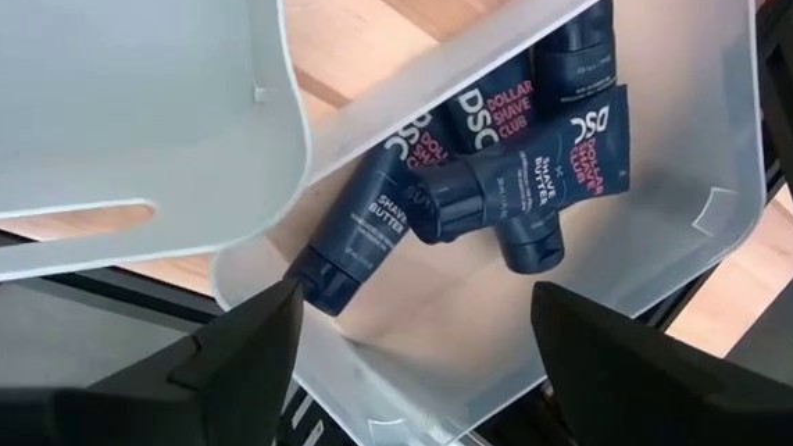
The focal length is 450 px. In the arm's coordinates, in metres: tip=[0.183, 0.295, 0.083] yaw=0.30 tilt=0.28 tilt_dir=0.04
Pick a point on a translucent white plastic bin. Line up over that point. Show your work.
Translucent white plastic bin: pixel (653, 267)
Where the gripper would land: (353, 193)
Offset right in the image ≈ 0.130 m
Offset up in the image ≈ -0.038 m
Image right, in the arm's axes = (cos(yaw), sin(yaw)) = (cos(0.30), sin(0.30)) = (0.955, 0.296)
Image up, in the arm's axes = (-sin(yaw), cos(yaw)) = (-0.296, 0.955)
Move = offset right × image right + offset up × image up = 0.130 × (0.955, 0.296) + (-0.038) × (-0.296, 0.955) = (0.135, 0.002) m
Goal = tip + move = (0.183, 0.295) + (0.135, 0.002) = (0.318, 0.297) m
Length of the move = √(0.135² + 0.002²) = 0.135 m
Lined up already (within 0.02 m)? 0.135 ≥ 0.02, so no
